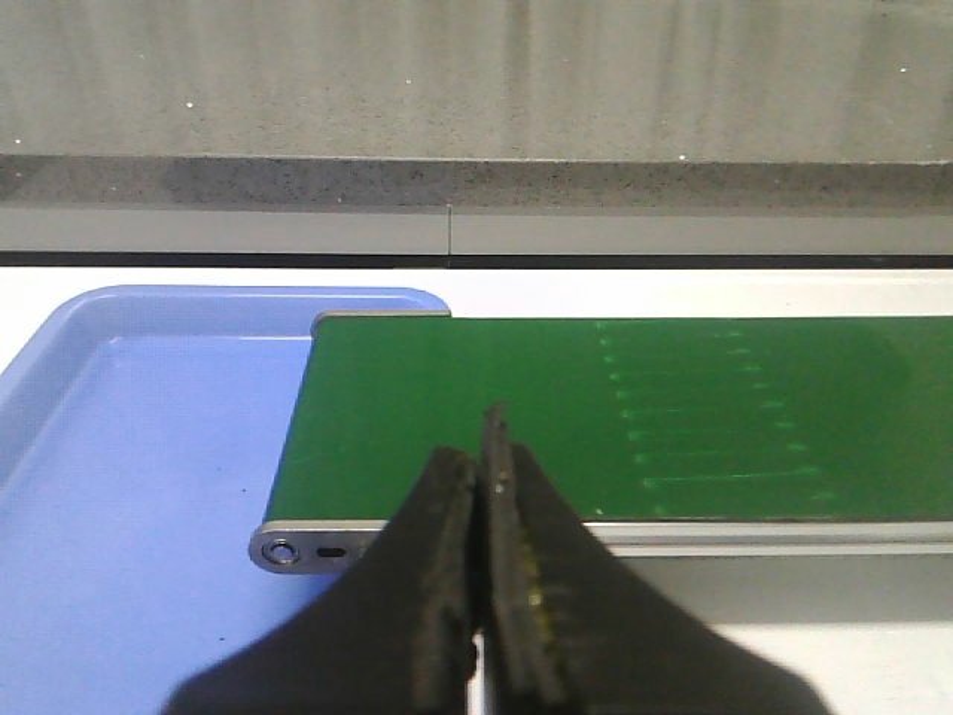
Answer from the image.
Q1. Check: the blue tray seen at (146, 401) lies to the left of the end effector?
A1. yes

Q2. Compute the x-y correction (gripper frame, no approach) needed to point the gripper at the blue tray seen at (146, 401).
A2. 7.8 inches left and 5.1 inches down

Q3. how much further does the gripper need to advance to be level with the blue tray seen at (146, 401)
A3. approximately 12.3 inches

